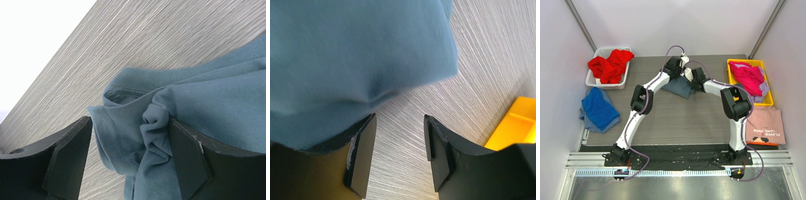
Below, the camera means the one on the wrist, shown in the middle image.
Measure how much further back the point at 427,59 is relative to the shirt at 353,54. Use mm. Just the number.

36

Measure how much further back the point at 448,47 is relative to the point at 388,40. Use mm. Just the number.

37

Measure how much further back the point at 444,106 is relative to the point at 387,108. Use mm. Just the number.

46

